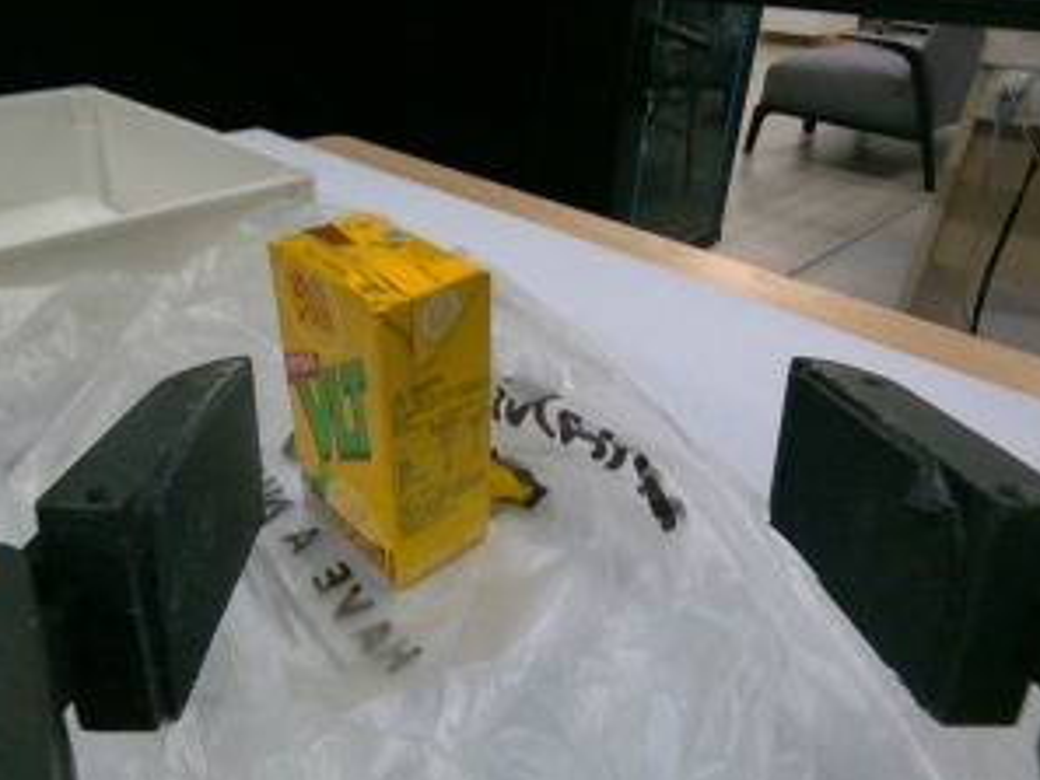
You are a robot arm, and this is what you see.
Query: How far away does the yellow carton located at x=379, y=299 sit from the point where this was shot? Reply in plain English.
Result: Along the camera's viewing axis, the yellow carton located at x=379, y=299 is 8.1 in out.
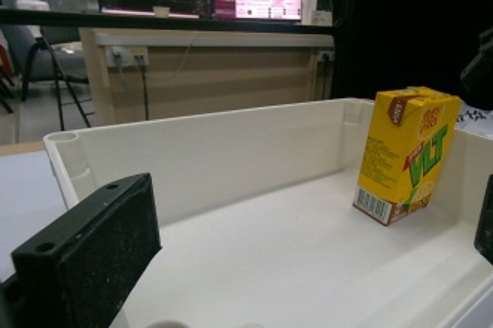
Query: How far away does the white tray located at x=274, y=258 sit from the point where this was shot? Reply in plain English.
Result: Along the camera's viewing axis, the white tray located at x=274, y=258 is 9.5 in out.
